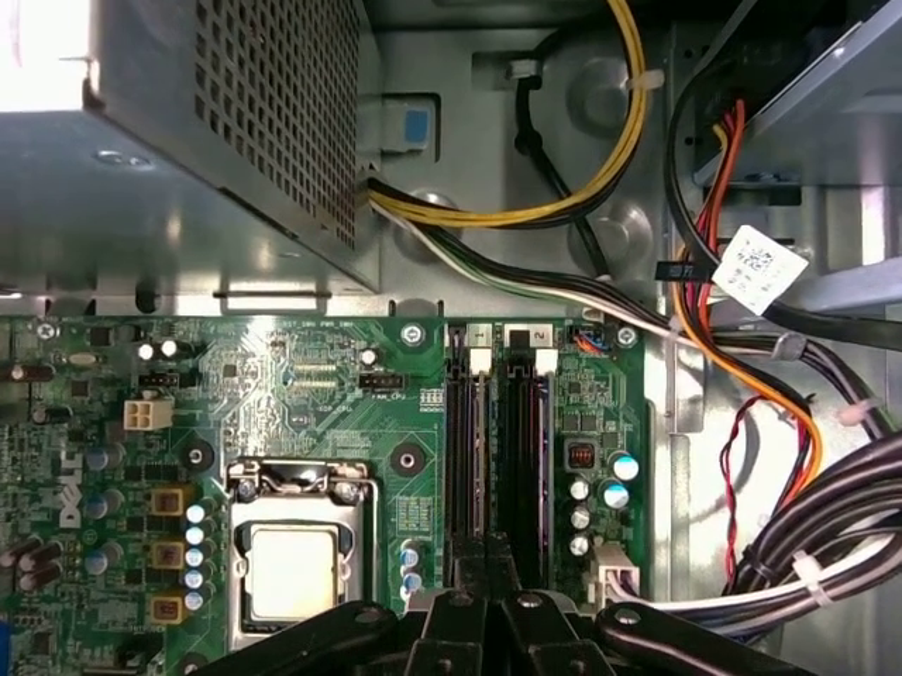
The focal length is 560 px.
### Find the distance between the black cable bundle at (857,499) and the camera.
Close to 124 mm.

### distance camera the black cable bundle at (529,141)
201 mm.

